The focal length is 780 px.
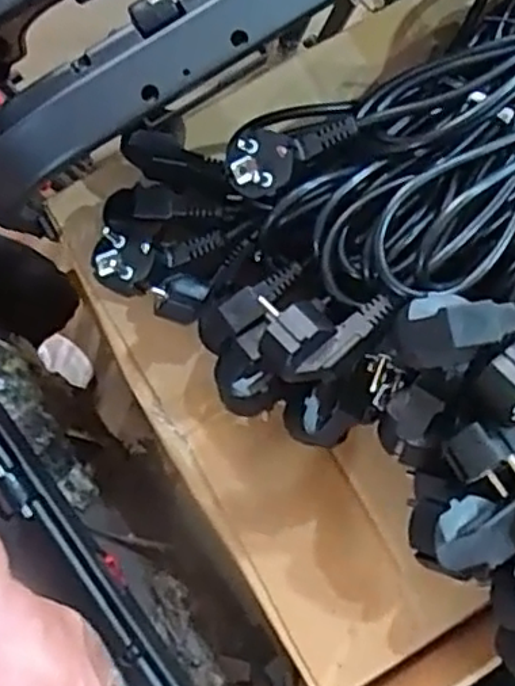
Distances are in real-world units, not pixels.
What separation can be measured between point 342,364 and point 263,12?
6.76 inches

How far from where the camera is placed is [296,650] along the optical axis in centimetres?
45.7

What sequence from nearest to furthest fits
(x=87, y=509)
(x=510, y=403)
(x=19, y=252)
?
1. (x=510, y=403)
2. (x=87, y=509)
3. (x=19, y=252)

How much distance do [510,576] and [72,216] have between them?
0.31 metres

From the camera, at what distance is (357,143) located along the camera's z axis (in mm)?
405

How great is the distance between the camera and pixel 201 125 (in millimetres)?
491

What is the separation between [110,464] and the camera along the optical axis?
22.69 inches

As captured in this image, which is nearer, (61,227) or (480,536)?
(480,536)

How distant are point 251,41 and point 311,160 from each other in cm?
7.5

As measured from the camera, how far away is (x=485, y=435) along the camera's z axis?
0.35 m

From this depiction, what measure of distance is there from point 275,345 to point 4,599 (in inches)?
6.97

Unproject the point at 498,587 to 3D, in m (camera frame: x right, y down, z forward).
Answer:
(0.108, 0.108, 0.367)

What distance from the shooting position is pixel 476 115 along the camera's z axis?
402mm

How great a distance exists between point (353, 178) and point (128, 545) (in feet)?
0.97

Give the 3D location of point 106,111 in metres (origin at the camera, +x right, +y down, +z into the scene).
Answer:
(-0.073, -0.112, 0.363)

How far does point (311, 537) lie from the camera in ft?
1.54

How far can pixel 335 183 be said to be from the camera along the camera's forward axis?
0.41m

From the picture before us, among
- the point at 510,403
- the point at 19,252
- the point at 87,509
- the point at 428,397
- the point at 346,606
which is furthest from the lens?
the point at 19,252

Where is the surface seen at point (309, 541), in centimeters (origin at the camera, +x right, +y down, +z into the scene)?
(3.0, 11.2, 46.7)

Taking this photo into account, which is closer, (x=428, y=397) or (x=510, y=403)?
(x=510, y=403)

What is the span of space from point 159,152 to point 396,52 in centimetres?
17.6

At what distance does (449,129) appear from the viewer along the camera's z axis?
40.3cm

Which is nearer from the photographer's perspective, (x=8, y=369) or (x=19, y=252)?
(x=8, y=369)
